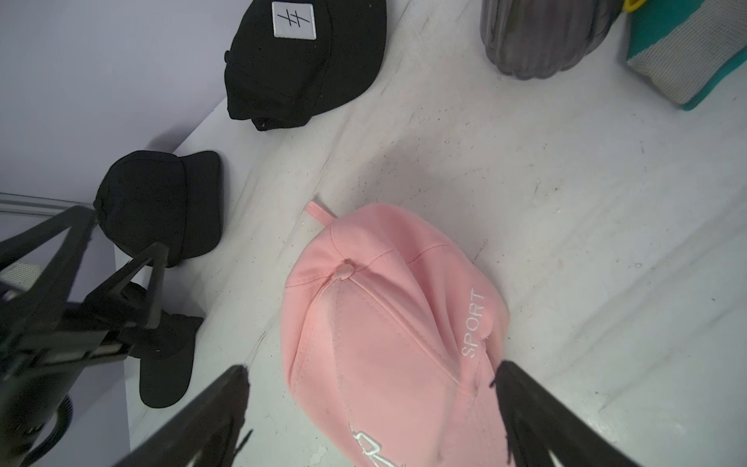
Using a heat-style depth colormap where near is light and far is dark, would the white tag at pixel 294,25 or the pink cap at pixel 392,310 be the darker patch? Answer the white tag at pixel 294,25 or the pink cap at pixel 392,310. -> The white tag.
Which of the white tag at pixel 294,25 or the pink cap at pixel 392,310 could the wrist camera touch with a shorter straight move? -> The pink cap.
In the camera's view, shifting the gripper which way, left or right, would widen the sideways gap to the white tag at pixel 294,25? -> Right.
